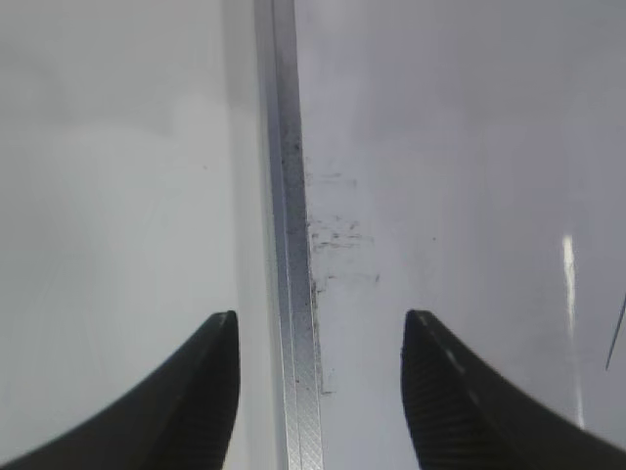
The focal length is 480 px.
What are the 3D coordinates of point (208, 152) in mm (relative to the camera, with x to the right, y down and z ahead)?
(-48, -31, 221)

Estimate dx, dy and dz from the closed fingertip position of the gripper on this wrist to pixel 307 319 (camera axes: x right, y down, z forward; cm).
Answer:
(-0.5, 1.5, 10.1)

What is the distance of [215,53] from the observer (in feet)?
0.733

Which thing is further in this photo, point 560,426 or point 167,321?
point 167,321

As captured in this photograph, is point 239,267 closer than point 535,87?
Yes

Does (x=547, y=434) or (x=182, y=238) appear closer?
(x=547, y=434)

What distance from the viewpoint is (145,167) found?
0.703 feet

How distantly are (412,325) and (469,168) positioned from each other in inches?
6.07

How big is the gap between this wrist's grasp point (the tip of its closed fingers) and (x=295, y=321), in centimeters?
10.2

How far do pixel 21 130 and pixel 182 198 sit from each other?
0.071 metres

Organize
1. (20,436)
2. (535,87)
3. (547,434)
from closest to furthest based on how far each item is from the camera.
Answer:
(547,434), (20,436), (535,87)

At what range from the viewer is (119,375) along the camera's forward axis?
0.685 feet

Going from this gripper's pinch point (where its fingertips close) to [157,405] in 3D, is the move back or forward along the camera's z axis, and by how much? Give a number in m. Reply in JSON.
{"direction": "back", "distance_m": 0.044}

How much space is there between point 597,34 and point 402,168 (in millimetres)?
137

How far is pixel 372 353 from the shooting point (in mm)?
228

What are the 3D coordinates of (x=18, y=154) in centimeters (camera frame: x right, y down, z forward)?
(-12.3, -2.7, 20.3)

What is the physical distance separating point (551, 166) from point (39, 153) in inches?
9.63

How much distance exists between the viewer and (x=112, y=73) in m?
0.213

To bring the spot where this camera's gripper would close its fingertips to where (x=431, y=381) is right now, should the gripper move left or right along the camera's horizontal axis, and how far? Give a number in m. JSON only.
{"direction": "right", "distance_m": 0.021}

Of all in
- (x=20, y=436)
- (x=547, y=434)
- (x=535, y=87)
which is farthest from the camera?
(x=535, y=87)

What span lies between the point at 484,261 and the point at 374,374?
7.9 centimetres

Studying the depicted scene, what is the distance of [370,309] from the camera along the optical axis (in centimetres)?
22.8

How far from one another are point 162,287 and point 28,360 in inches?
2.35

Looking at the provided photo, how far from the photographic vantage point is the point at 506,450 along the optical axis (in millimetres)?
64

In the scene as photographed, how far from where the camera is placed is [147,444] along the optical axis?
0.216ft

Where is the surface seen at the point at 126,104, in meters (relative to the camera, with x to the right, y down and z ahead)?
(-0.082, -0.051, 0.214)

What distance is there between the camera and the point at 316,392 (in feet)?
0.726
